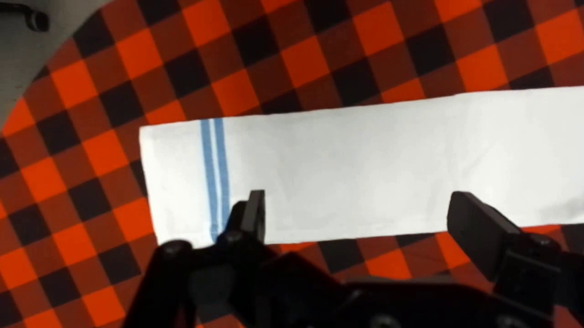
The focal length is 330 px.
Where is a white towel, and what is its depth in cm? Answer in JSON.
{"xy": [356, 169], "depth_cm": 35.7}
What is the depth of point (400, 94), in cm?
34.7
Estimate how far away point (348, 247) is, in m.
0.370
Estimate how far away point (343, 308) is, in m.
0.077
